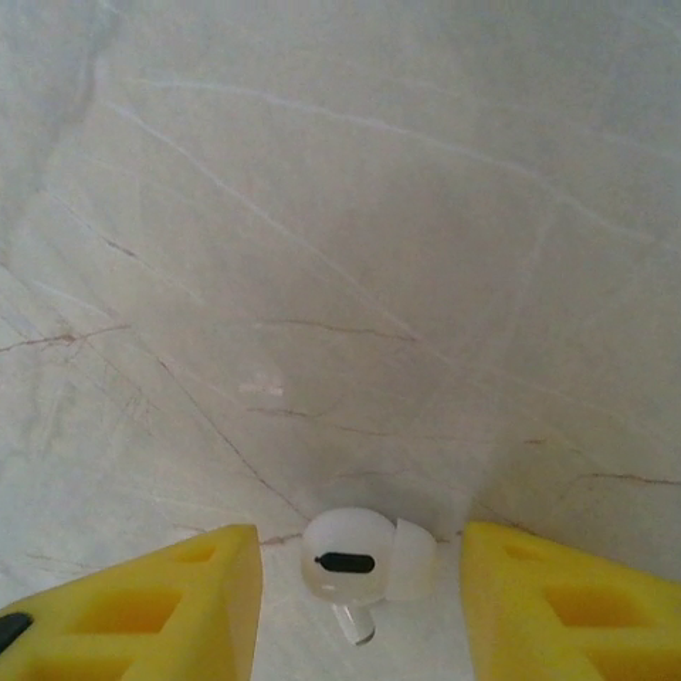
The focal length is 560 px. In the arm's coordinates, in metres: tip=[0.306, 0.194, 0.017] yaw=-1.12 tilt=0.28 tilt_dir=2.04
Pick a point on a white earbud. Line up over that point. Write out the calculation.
White earbud: pixel (361, 559)
Going straight down, the gripper lands at: (358, 552)
Error right in the picture ≈ 0.002 m
Error up in the picture ≈ 0.005 m
Picture right, in the arm's axes = (cos(yaw), sin(yaw)) = (cos(-1.12), sin(-1.12)) = (0.436, -0.900)
Picture up, in the arm's axes = (-sin(yaw), cos(yaw)) = (0.900, 0.436)
Move = error right × picture right + error up × picture up = 0.002 × (0.436, -0.900) + 0.005 × (0.900, 0.436) = (0.005, 0.000) m
Target = tip + move = (0.306, 0.194) + (0.005, 0.000) = (0.311, 0.194) m
Length of the move = √(0.005² + 0.000²) = 0.005 m
Lined up already (within 0.02 m)? 0.005 < 0.02, so yes
